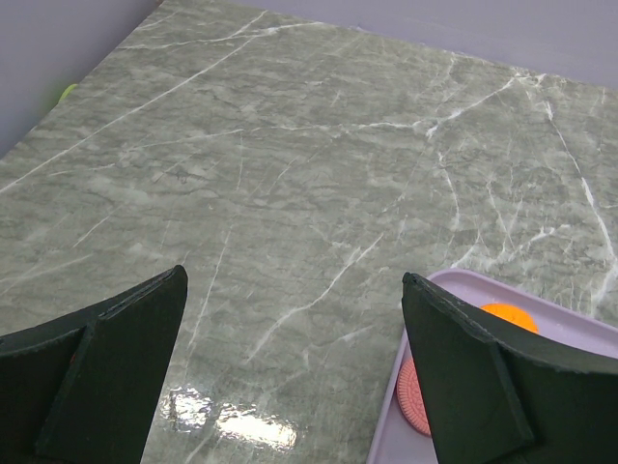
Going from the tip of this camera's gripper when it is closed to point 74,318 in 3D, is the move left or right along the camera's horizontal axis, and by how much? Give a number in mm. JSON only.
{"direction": "left", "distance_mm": 53}

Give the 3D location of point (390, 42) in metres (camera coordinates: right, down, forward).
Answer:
(0.096, -0.222, 0.433)

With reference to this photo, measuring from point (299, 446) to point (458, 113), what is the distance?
1.067 ft

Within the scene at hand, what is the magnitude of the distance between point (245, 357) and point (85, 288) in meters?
0.109

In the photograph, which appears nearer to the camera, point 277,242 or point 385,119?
point 277,242

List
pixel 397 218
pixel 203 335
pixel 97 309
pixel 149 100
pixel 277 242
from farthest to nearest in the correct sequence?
pixel 149 100
pixel 397 218
pixel 277 242
pixel 203 335
pixel 97 309

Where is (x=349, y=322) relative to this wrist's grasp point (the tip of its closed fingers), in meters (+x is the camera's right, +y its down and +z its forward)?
(0.032, 0.037, 0.087)

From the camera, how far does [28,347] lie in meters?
0.072

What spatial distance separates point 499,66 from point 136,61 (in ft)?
1.288

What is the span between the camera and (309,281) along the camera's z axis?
0.818 feet

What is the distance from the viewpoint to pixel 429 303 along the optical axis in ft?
0.384

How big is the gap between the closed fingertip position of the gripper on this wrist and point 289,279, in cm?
10.0

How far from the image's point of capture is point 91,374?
0.280 ft

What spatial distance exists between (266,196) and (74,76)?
0.795 ft

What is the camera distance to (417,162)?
1.061ft

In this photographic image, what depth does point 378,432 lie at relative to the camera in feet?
0.629

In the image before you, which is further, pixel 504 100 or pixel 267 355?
pixel 504 100

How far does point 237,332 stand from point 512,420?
0.580 feet

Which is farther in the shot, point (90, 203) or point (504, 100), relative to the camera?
point (504, 100)

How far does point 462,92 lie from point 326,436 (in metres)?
0.352

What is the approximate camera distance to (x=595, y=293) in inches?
10.48

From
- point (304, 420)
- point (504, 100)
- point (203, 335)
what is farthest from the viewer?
point (504, 100)

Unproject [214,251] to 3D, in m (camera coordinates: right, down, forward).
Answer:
(-0.063, 0.012, 0.255)

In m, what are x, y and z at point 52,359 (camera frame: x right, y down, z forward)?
(-0.050, 0.024, 0.073)

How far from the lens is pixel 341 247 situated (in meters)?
0.267

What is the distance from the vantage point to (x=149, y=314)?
0.381ft

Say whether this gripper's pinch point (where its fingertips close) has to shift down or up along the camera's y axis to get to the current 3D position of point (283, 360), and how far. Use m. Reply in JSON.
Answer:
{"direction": "down", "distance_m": 0.055}
